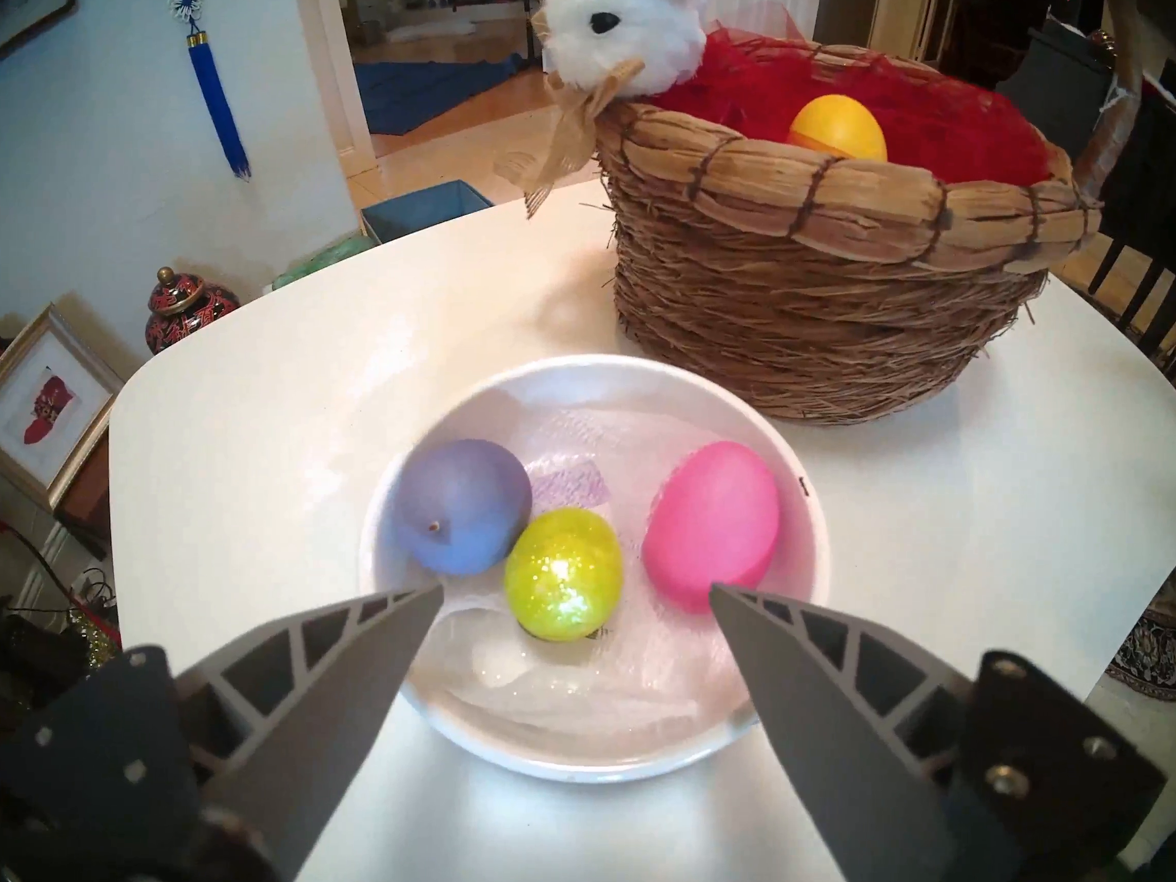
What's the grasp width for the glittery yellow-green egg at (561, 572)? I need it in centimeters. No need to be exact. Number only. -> 3
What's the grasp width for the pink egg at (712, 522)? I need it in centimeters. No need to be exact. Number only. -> 4
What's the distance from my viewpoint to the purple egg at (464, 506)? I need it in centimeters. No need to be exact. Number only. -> 14
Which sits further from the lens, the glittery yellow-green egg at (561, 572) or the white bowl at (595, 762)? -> glittery yellow-green egg
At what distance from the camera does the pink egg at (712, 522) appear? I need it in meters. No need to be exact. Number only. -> 0.14
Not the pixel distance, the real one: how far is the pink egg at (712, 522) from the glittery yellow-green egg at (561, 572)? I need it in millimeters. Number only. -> 46
